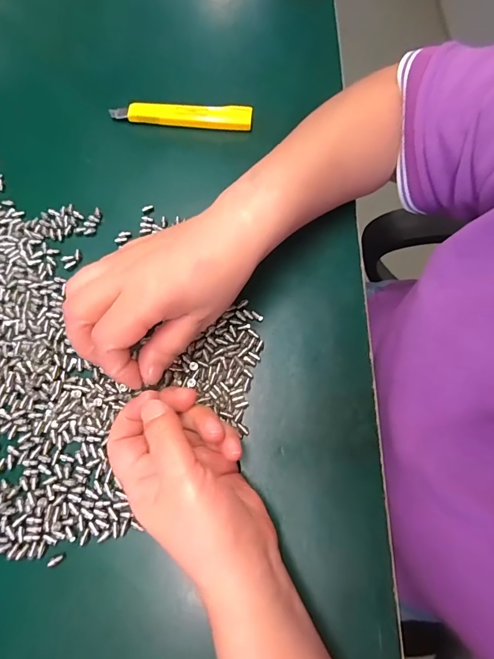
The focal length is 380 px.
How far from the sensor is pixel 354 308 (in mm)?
304

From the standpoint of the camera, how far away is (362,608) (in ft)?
0.786

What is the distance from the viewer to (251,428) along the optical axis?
27.5cm

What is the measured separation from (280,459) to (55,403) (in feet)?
0.540

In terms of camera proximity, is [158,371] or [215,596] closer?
[215,596]

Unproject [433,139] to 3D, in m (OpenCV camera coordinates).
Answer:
(0.129, -0.131, 0.266)

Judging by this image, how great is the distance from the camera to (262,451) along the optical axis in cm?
27.1

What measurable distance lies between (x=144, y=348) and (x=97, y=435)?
83mm

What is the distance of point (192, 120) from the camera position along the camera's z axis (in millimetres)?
355

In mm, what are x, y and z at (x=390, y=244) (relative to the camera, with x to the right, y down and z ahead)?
(186, -111, 500)

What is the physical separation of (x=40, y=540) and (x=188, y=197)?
23.75 inches

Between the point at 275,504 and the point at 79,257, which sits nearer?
the point at 275,504

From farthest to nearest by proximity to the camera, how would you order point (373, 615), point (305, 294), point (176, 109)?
point (176, 109) > point (305, 294) > point (373, 615)

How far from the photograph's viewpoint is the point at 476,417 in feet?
0.751

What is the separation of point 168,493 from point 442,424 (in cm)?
17.4

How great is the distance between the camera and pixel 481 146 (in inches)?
9.51

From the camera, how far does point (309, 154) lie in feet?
0.889

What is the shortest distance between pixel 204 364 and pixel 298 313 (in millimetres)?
84

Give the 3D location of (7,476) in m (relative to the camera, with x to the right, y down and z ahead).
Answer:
(-0.163, 0.100, 0.261)

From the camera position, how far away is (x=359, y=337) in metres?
0.297

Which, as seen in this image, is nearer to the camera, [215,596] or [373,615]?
[215,596]

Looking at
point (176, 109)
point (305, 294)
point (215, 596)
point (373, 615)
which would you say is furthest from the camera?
point (176, 109)

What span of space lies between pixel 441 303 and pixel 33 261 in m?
0.312
